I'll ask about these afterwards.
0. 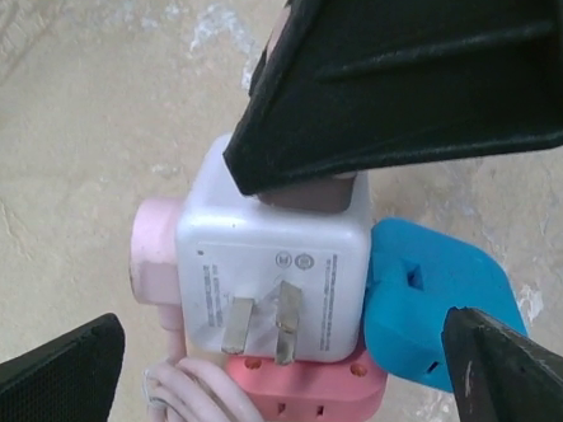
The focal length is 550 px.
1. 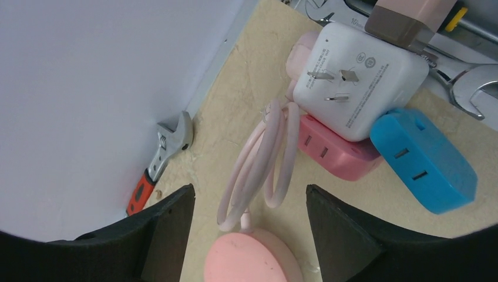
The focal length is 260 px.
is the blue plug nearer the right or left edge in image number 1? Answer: right
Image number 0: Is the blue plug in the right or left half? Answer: right
